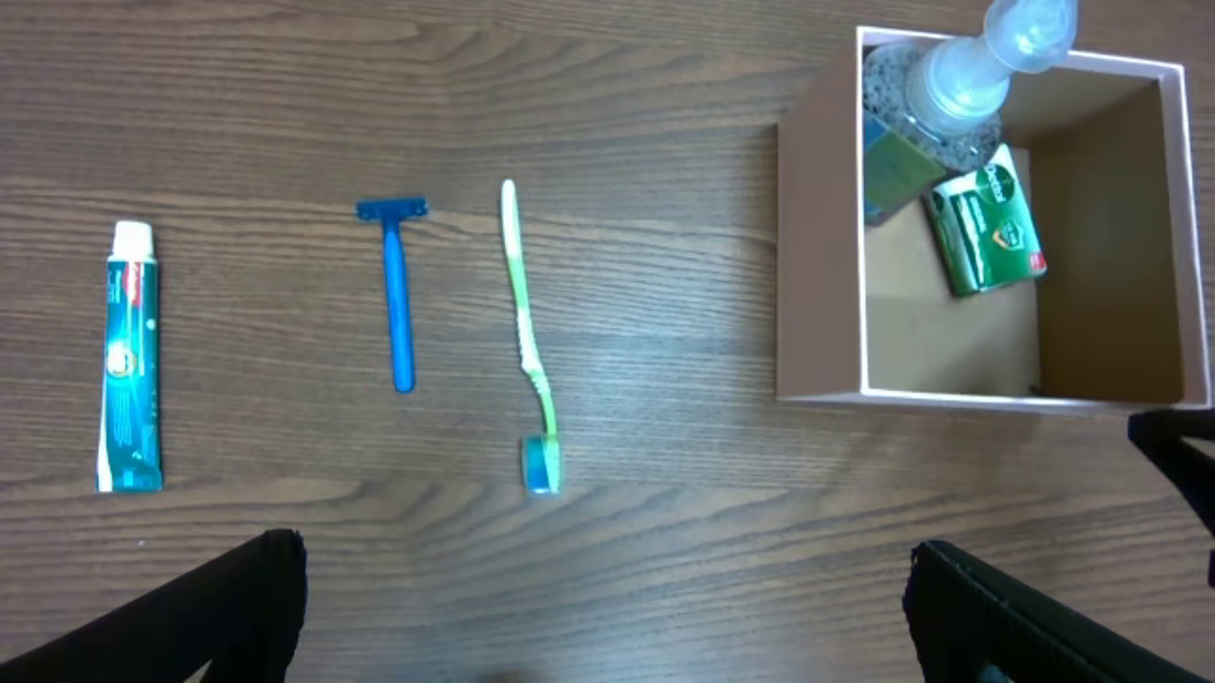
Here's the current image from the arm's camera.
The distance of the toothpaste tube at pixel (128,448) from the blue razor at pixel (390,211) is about 19.0 centimeters.
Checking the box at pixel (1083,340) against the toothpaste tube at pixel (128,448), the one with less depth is the toothpaste tube.
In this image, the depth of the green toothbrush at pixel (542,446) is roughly 35.3 centimeters.
